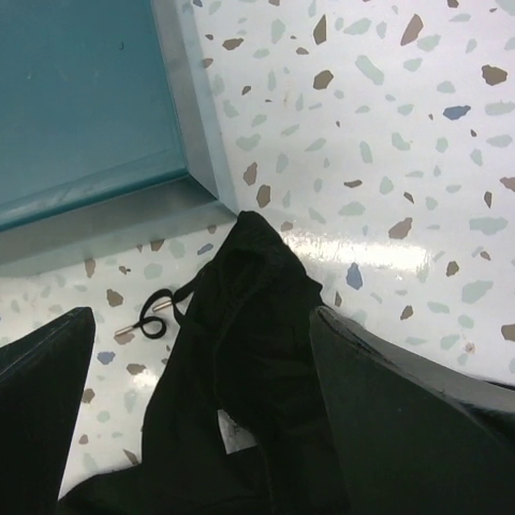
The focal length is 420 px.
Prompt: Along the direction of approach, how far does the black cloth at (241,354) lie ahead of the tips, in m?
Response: Approximately 0.076 m.

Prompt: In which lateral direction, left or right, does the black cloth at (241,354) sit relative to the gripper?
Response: Right.

